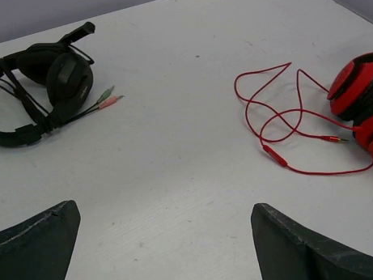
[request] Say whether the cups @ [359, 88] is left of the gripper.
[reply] No
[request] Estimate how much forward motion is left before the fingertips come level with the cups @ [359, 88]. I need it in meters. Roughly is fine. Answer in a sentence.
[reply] The approach-axis offset between the TCP and the cups @ [359, 88] is 0.29 meters.
